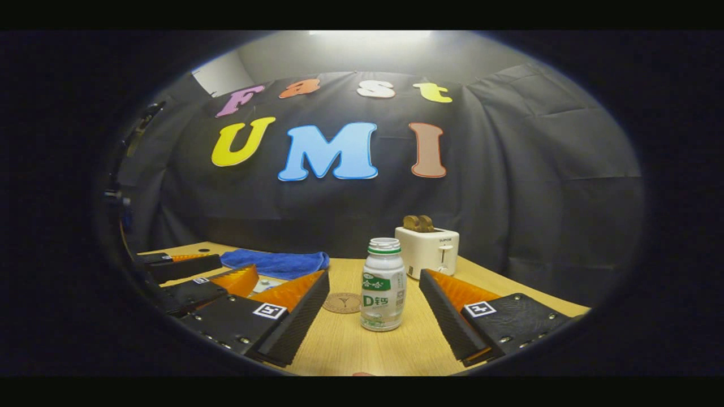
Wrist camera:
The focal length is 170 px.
Question: What's the depth to the round coaster at pixel (x=342, y=302)? Reply in plain English.
Answer: That's 12 inches.

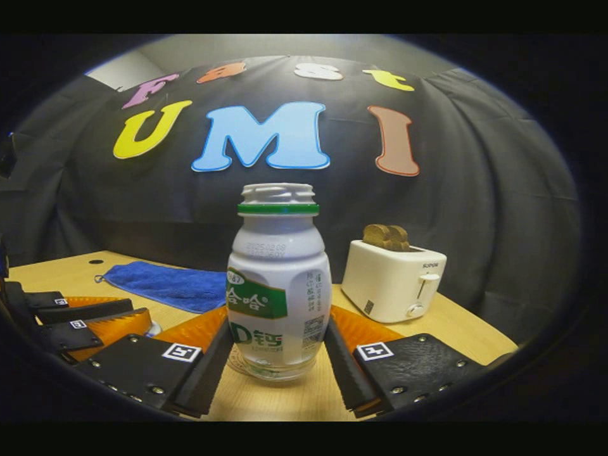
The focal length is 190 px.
Question: What's the depth to the spot at pixel (x=232, y=233)? Reply in plain English.
Answer: That's 18 inches.

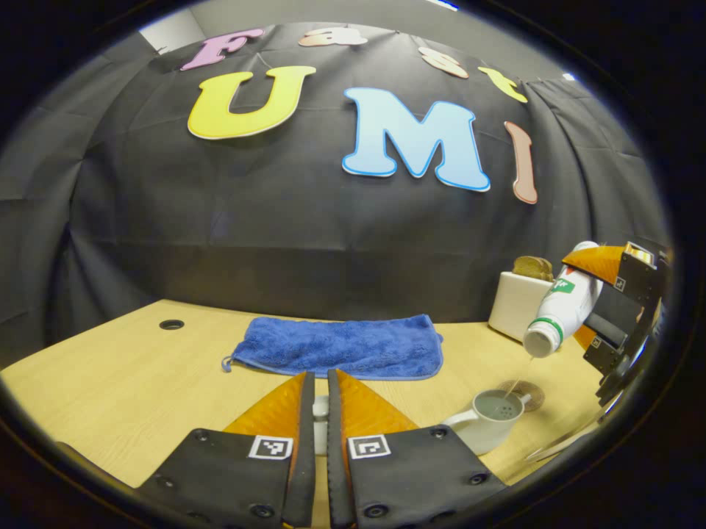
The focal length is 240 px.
Question: What's the depth to the spot at pixel (x=363, y=399)? Reply in plain English.
Answer: That's 4 inches.

